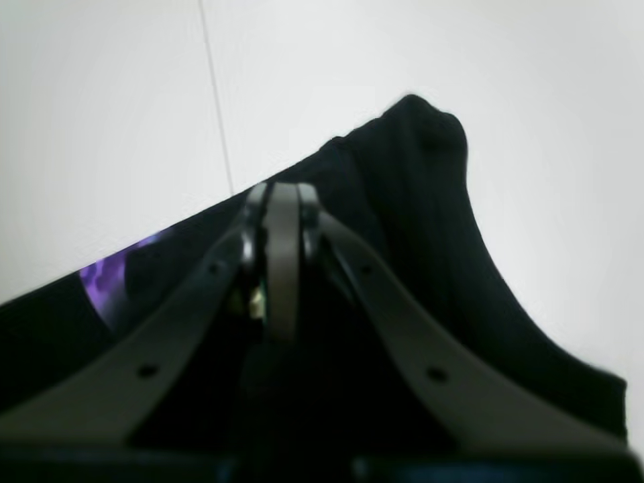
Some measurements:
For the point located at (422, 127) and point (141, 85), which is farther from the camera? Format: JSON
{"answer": "point (141, 85)"}
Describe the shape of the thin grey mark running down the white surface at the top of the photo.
A thin, nearly straight line
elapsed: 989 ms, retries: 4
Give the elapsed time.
989 ms
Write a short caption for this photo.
Gripper over dark fabric
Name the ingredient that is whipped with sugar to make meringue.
Egg whites
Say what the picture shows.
A dark gripper reaches over a piece of black cloth with a small purple patch, lying on a white surface.
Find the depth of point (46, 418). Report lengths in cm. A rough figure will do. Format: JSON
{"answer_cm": 5}
